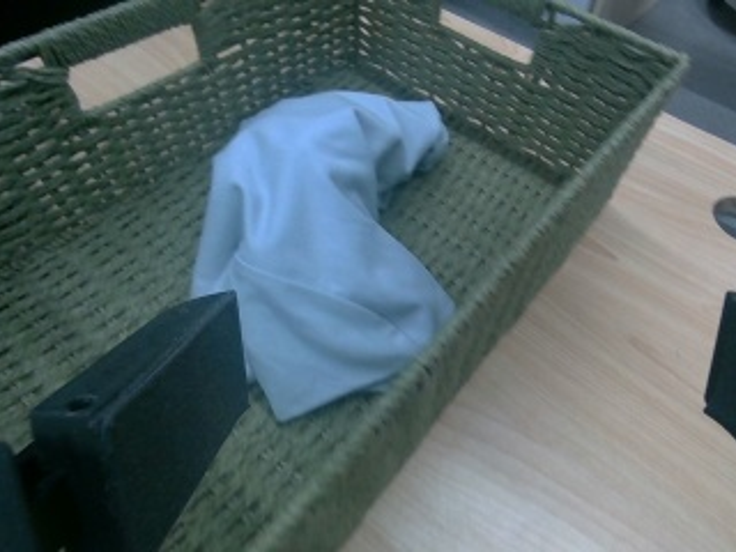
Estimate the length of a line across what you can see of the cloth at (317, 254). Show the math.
Actual size ≈ 11.0 cm
Edges: (197, 259), (408, 251)
Size in pixels = √((408 − 197)² + (259 − 251)²) = 211 px
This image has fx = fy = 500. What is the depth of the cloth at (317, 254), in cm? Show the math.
Depth = focal length × actual size / size in pixels = 500 × 11.0 / 211 = 26.1 cm
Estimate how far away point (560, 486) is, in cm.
25.6
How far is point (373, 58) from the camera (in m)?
0.429
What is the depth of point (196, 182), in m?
0.350
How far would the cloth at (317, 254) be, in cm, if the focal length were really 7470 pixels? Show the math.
Depth = focal length × actual size / size in pixels = 7470 × 11.0 / 211 = 389.4 cm
